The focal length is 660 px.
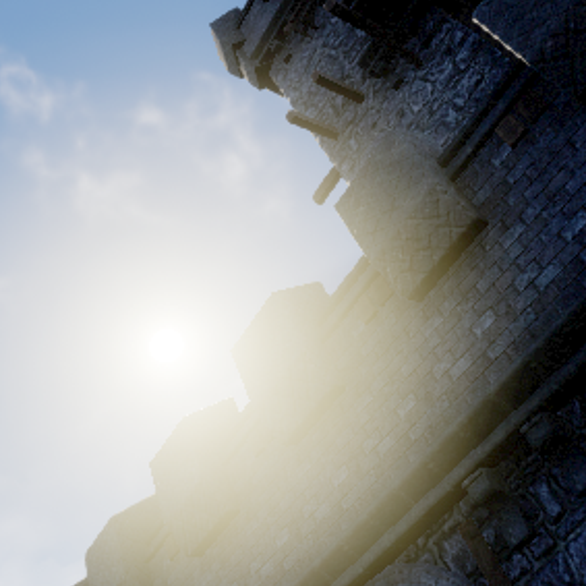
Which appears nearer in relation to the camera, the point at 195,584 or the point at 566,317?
the point at 566,317

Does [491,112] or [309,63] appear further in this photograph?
[309,63]

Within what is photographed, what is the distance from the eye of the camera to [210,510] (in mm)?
10673

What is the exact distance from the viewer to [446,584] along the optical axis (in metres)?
7.98

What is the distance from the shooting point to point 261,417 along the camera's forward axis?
9.81 m

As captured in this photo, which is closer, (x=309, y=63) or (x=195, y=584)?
(x=195, y=584)

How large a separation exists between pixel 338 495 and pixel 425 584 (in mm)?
1531

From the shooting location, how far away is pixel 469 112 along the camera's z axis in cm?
1457

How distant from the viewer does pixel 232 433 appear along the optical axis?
11183 millimetres

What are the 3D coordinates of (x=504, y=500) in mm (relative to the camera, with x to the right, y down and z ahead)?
(2391, 2298, 7471)

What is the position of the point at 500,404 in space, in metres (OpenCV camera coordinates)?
(2.32, 1.22, 7.33)

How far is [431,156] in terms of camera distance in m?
8.56

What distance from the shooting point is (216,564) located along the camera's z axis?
1092cm

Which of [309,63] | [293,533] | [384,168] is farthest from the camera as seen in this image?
[309,63]

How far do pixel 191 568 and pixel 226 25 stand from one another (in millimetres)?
17612

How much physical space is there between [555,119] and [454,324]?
2.61 meters

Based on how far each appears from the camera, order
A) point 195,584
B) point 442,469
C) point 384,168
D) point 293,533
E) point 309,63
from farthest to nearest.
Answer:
1. point 309,63
2. point 195,584
3. point 293,533
4. point 384,168
5. point 442,469

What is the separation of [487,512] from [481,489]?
48 cm

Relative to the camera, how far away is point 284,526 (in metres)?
9.77

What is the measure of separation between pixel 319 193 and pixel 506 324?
1260 centimetres

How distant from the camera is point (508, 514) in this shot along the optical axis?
293 inches

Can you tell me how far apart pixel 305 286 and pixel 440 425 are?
139 inches

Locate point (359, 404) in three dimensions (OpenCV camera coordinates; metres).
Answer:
(0.92, 1.48, 8.95)
